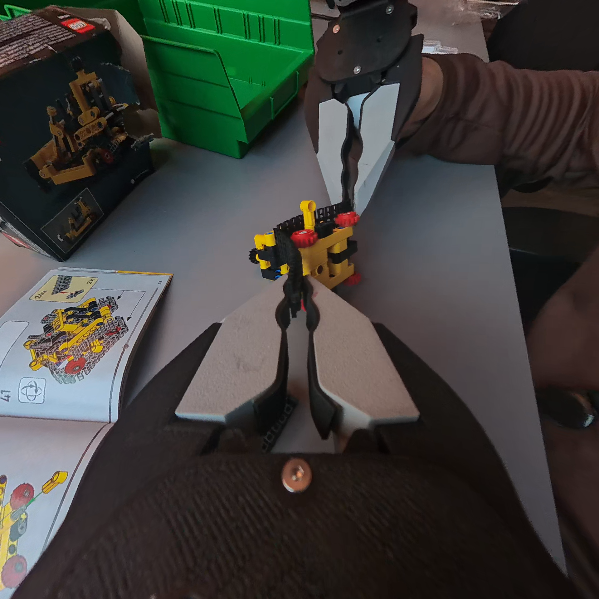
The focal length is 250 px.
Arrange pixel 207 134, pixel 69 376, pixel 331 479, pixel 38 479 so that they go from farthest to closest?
pixel 207 134 > pixel 69 376 > pixel 38 479 > pixel 331 479

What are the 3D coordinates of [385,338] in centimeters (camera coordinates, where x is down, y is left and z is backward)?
(1.4, -3.0, -8.8)

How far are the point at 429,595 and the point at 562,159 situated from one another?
0.44 m

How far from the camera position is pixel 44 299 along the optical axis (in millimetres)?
195

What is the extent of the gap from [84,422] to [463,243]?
343 millimetres

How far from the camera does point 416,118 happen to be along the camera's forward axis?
0.25 metres

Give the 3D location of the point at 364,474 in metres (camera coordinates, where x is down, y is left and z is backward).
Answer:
(0.035, -0.013, -0.050)

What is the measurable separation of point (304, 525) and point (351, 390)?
0.03 m

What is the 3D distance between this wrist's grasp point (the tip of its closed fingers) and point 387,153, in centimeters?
12.2

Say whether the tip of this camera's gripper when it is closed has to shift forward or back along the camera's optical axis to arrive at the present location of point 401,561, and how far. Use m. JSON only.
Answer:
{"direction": "back", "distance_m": 0.112}

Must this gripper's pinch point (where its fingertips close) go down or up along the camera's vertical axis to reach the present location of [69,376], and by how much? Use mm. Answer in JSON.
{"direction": "down", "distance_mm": 65}

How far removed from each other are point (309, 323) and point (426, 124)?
0.29 metres

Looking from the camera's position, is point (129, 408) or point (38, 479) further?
point (38, 479)

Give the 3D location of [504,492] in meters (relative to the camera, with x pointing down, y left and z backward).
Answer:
(0.039, -0.041, -0.051)

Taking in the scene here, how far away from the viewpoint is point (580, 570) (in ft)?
0.61

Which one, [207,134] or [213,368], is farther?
[207,134]

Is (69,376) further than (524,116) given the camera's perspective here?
No

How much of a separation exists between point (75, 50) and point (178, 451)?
269 mm

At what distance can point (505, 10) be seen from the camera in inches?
19.56

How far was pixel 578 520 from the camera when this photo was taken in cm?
18.7

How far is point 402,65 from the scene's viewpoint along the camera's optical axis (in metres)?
0.18

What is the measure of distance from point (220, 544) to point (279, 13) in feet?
1.66

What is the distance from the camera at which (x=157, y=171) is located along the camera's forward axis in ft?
0.96

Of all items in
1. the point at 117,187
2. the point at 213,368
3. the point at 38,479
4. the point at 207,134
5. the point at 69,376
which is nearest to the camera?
the point at 213,368

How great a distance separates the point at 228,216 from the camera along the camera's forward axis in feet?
0.86

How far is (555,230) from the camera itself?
1.066ft

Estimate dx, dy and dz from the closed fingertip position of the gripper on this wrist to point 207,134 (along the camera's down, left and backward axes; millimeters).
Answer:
(-177, 106, -140)
